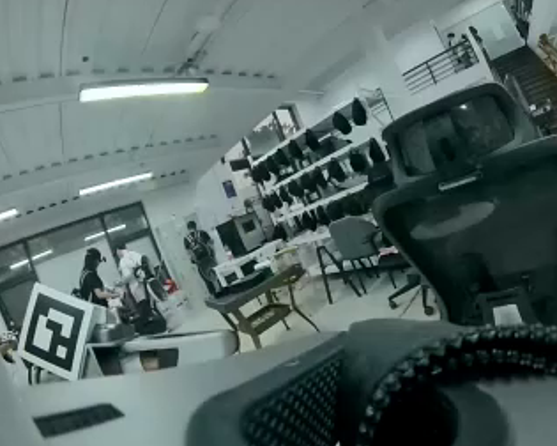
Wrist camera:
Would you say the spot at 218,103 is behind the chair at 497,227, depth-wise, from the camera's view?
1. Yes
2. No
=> 1. Yes
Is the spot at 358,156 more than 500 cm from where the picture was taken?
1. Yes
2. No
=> 2. No
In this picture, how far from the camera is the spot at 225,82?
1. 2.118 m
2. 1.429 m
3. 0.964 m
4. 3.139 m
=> 4. 3.139 m
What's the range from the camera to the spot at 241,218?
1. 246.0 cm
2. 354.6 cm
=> 2. 354.6 cm
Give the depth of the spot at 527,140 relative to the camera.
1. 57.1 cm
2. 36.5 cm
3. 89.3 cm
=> 2. 36.5 cm
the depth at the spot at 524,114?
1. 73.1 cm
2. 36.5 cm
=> 2. 36.5 cm
